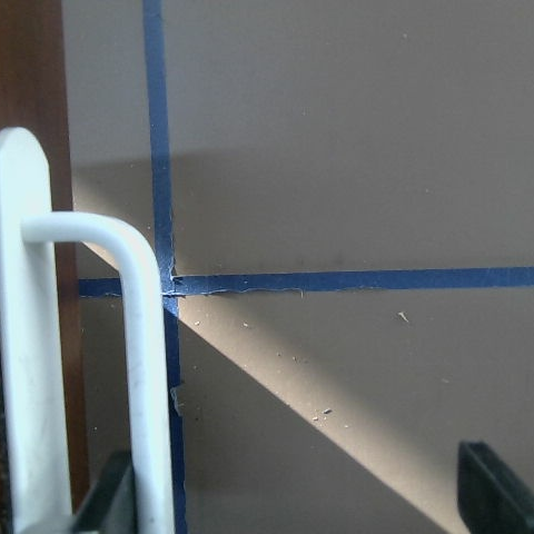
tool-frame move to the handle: Left: 6.9 cm; up: 7.2 cm; back: 2.6 cm
